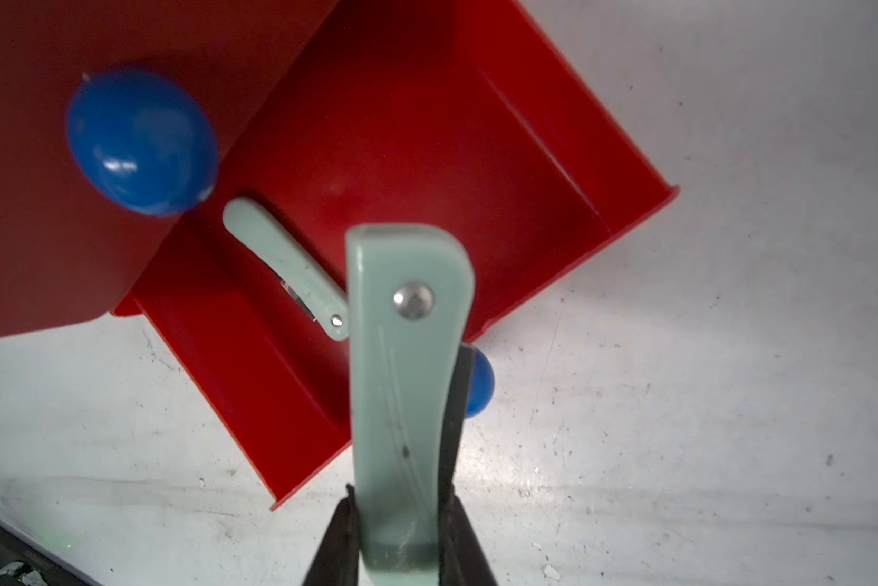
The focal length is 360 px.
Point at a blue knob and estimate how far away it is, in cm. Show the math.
Pixel: (141, 139)
Opposite edges: (95, 186), (191, 98)
Size in pixels = sqrt((191 - 95)^2 + (186 - 98)^2) = 130 px
Actual size ≈ 2.9 cm
Depth = focal length * actual size / size in pixels = 360 * 2.9 / 130 = 8.0 cm
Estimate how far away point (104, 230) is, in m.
0.113
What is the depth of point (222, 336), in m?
0.188
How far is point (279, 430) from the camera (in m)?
0.181
